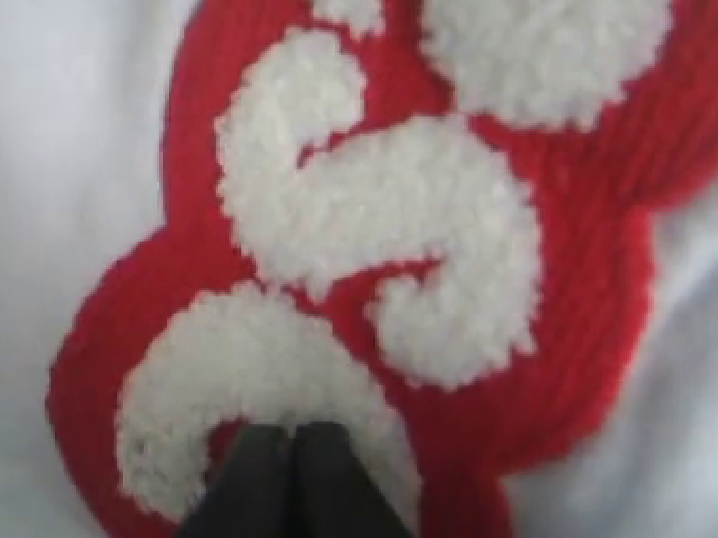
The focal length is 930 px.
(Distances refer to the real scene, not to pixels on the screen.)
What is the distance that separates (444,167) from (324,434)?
0.113 feet

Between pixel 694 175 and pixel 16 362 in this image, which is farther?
pixel 16 362

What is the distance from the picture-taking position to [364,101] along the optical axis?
4.13 inches

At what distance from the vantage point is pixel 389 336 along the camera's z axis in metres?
0.108

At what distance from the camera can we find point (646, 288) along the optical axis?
0.100 metres

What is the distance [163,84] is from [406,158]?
0.031 metres

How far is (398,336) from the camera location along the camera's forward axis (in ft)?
0.353

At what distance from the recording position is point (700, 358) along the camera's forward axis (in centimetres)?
10.0

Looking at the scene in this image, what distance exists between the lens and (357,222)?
4.18 inches

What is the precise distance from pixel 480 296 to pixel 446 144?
0.67 inches

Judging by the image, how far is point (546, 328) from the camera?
0.337ft

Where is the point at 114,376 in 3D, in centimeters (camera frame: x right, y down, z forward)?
(-3.2, 1.4, 11.9)

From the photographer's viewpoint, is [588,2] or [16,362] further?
[16,362]

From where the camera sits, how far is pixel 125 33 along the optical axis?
0.111 m

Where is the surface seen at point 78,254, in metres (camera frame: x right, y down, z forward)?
(-0.036, -0.002, 0.118)

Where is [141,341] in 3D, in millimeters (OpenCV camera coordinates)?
(-28, 9, 118)

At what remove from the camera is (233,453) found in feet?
0.347

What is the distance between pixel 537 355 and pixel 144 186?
5.1 cm

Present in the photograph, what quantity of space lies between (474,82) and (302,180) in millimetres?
22
